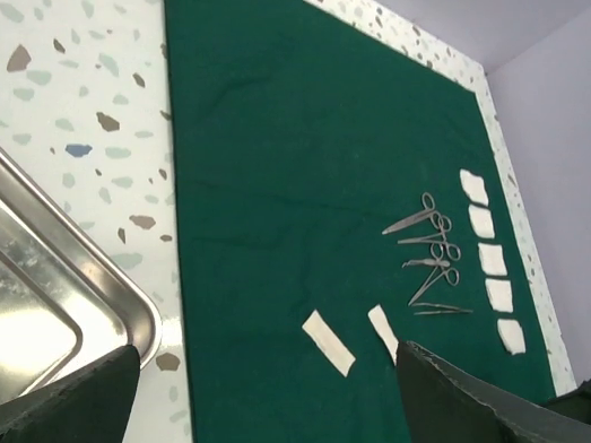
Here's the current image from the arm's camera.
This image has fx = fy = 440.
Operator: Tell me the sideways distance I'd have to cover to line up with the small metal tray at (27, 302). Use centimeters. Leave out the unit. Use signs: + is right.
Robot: -16.6
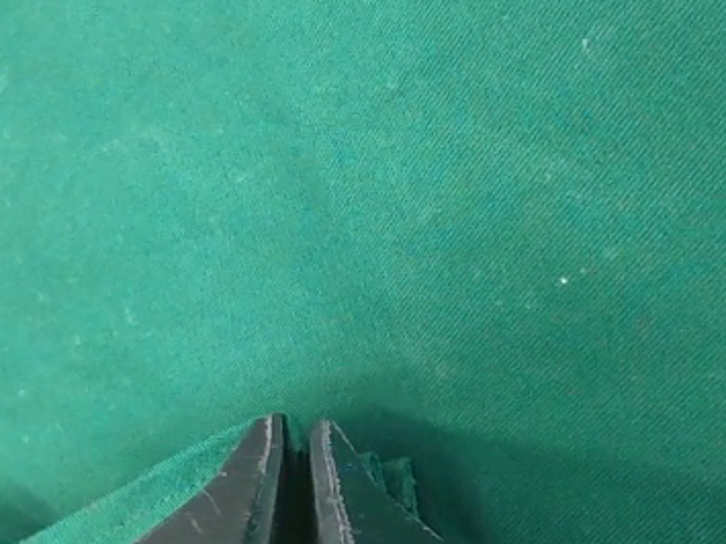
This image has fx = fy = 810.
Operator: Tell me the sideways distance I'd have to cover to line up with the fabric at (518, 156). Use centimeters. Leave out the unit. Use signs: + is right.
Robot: 3.7
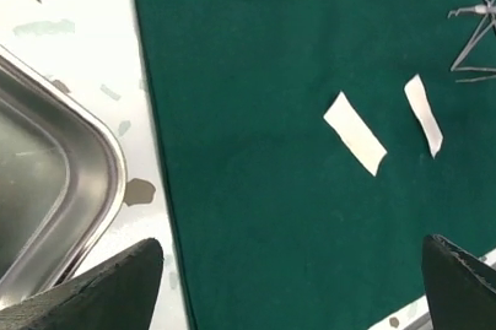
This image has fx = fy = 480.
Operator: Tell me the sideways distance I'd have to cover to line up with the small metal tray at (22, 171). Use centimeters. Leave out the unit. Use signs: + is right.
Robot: -12.1
